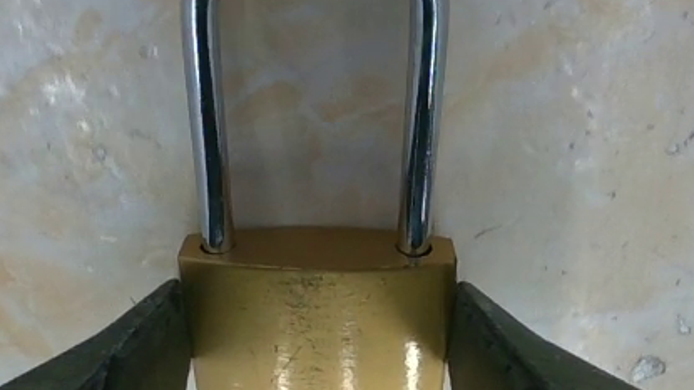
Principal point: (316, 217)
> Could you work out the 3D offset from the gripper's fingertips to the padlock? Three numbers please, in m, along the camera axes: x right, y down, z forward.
[0.000, 0.003, -0.013]
